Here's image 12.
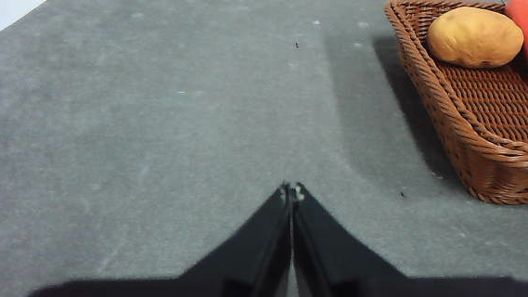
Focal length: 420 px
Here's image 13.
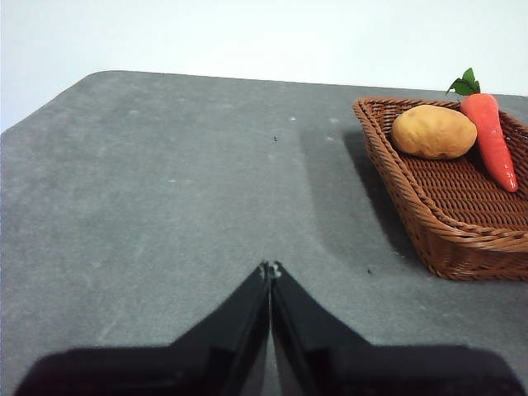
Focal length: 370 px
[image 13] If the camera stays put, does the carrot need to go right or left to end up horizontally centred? Left
